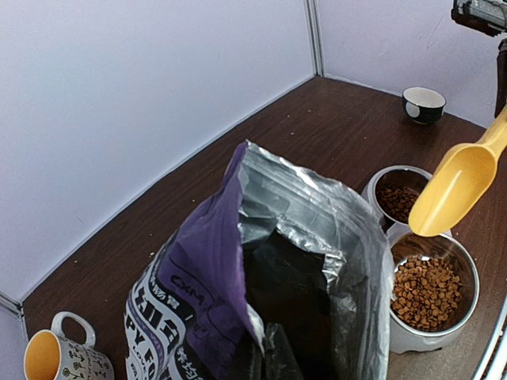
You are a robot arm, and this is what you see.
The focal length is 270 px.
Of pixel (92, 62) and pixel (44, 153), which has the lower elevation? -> pixel (44, 153)
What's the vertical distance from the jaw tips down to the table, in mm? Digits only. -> 258
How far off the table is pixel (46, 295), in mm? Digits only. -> 0
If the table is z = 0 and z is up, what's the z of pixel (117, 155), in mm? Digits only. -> 106
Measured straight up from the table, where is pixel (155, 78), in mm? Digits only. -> 213
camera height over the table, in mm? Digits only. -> 360
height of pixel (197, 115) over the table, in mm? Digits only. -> 76
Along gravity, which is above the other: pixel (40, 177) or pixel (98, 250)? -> pixel (40, 177)
